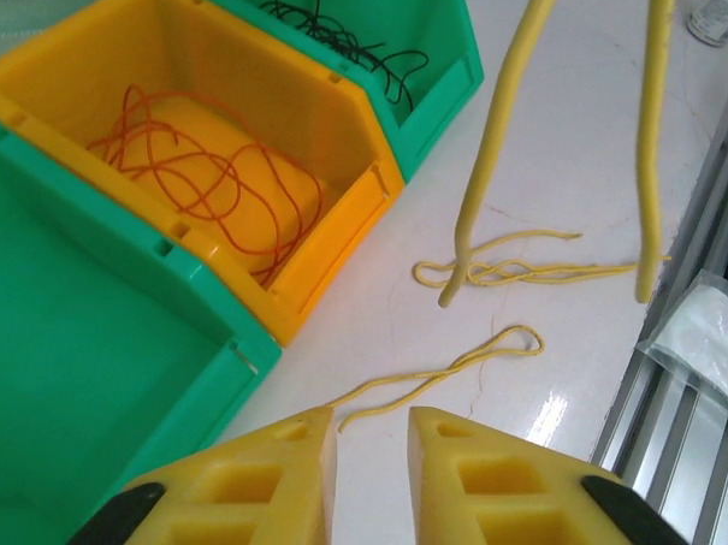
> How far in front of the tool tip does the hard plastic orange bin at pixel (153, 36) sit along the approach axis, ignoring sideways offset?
About 9.0 inches.
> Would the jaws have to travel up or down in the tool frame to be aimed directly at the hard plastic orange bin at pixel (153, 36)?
Up.
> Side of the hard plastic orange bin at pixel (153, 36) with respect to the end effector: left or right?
Left.
